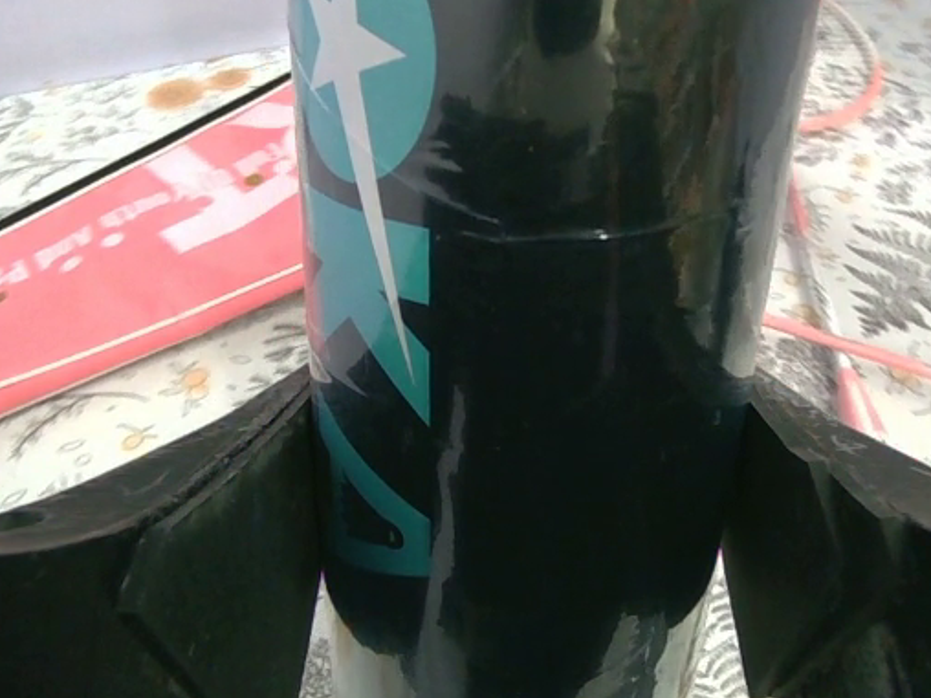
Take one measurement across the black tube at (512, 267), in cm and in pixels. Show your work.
True size ≈ 5.6 cm
Endpoints: (308, 267), (768, 267)
Apparent size = 768 − 308 = 460 px
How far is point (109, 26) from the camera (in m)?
0.588
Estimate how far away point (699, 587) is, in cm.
11.3
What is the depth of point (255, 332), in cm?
42.6
